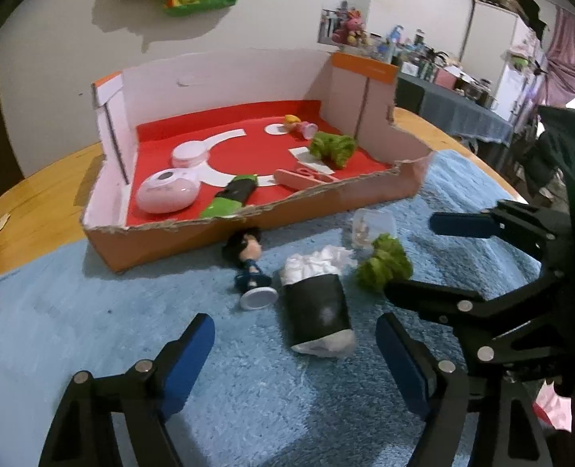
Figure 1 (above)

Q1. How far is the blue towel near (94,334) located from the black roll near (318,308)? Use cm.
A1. ~14cm

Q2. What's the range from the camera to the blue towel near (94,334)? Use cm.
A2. ~11cm

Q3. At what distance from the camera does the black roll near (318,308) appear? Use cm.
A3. ~12cm

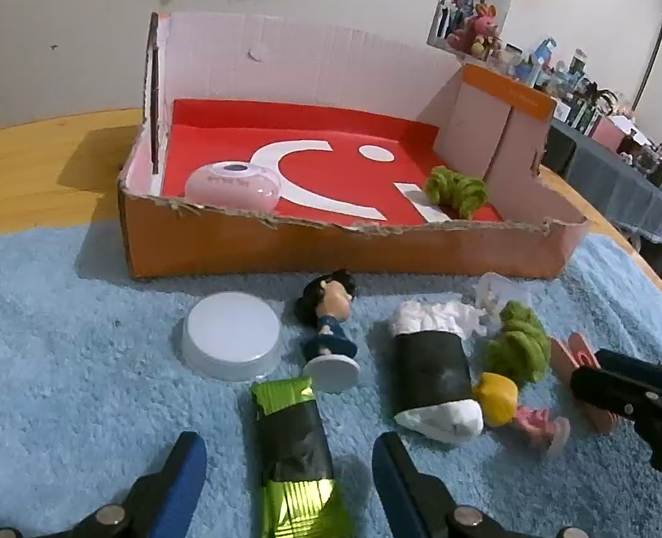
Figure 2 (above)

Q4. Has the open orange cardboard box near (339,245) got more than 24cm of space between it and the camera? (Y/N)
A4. N

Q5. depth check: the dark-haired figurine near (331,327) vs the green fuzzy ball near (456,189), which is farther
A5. The green fuzzy ball

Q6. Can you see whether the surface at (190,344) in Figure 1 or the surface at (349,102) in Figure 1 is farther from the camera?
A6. The surface at (349,102) in Figure 1

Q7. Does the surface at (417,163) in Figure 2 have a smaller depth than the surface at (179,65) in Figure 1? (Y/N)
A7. N

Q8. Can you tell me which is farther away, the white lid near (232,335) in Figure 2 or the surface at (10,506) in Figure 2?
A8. The white lid near (232,335) in Figure 2

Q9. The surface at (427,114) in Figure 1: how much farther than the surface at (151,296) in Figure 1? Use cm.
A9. ~63cm

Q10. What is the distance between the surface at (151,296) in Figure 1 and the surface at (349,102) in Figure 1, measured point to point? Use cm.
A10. ~30cm

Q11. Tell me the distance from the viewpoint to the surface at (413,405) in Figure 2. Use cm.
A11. ~13cm

